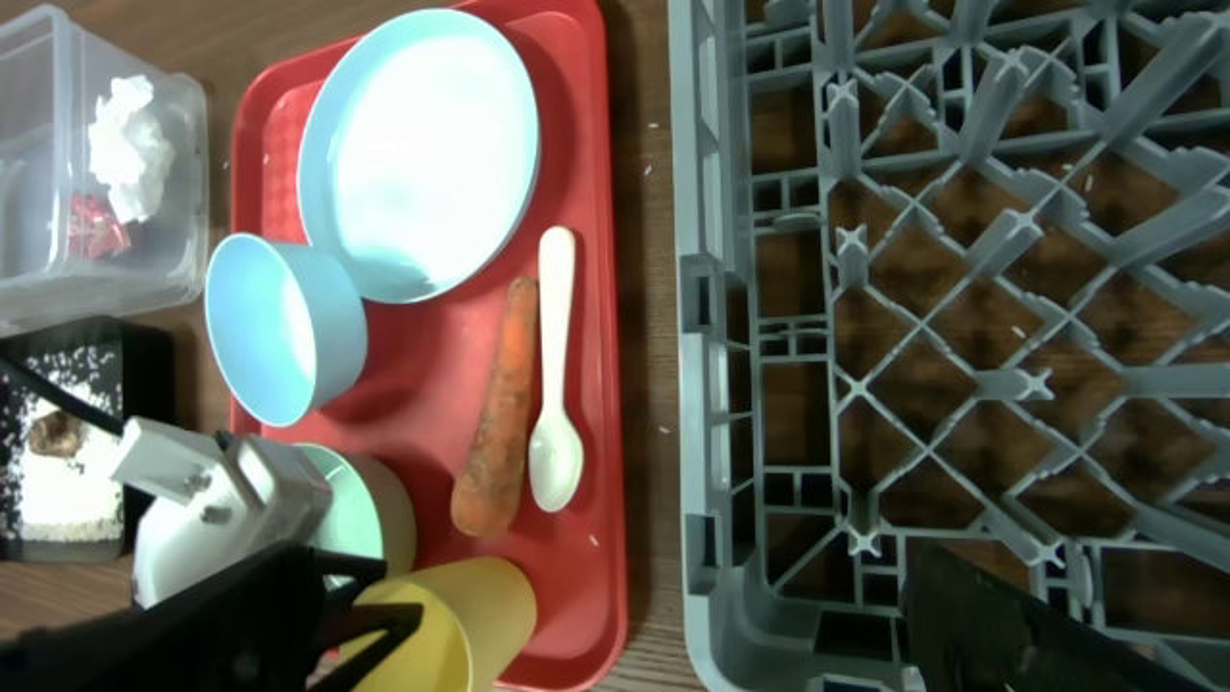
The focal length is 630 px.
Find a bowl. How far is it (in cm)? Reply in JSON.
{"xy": [314, 343], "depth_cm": 34.7}
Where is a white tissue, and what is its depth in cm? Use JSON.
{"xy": [129, 147], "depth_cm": 43.6}
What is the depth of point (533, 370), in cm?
35.3
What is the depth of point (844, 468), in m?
0.292
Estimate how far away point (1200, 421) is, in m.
0.236
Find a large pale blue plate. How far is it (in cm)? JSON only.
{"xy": [419, 135], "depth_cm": 40.2}
